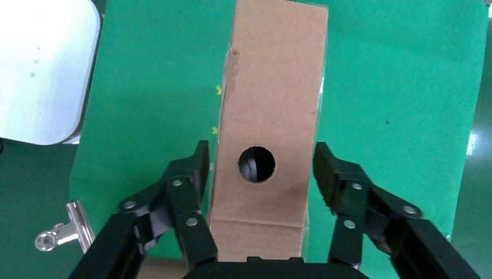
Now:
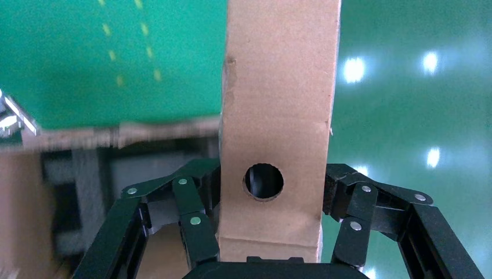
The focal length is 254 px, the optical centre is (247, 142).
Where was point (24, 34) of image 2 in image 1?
[115, 126]
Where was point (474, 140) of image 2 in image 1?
out of view
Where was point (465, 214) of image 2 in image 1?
out of view
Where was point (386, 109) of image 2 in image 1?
out of view
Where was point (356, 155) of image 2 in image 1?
out of view
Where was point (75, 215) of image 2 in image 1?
out of view
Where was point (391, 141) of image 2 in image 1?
out of view
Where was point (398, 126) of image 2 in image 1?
out of view
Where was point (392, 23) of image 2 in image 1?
out of view
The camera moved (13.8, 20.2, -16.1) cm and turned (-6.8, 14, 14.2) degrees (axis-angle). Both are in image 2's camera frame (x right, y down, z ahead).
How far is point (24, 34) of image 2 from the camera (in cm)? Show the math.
Match in image 1: (115, 126)
Lens distortion: small
Without the rotation = (115, 126) rotated by (6.8, -14, -14.2) degrees = (18, 138)
Shift in y = 138 - 34 = 104 px
Pixels from centre = 138 - 142 = -4 px
Depth = (focal length * move down - pixels from centre * move ahead) / shift = (254 * 20.2 - (-4) * (-16.1)) / 104 = (5130.8 - 64.4) / 104 = 5066.4 / 104 = 48.7 cm
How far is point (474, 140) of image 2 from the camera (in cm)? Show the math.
Match in image 1: out of view, so can't triangulate
Estimated depth ~ 79.6 cm
